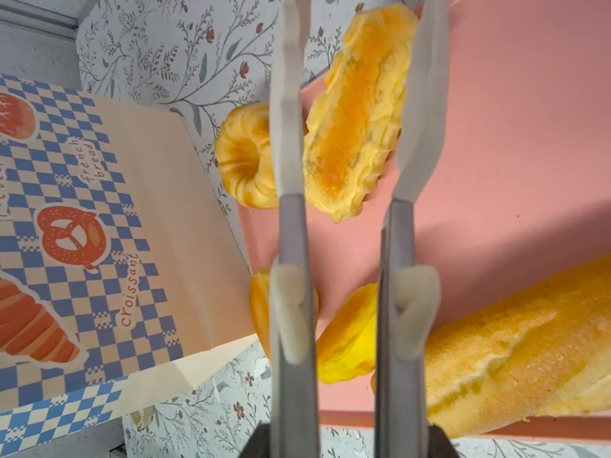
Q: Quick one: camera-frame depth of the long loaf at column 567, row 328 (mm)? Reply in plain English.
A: About 162 mm from the camera.
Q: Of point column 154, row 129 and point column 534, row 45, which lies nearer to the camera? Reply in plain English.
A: The nearer one is point column 534, row 45.
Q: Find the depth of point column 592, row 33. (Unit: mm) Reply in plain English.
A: About 190 mm.
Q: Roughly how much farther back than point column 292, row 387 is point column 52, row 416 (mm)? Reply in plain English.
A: Point column 52, row 416 is 245 mm farther back.
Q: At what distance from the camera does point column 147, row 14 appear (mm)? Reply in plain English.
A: 543 mm, roughly.
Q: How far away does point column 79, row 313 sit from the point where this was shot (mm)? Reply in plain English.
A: Maybe 288 mm.
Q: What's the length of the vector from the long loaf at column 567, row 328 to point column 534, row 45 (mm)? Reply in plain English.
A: About 152 mm, straight-line.
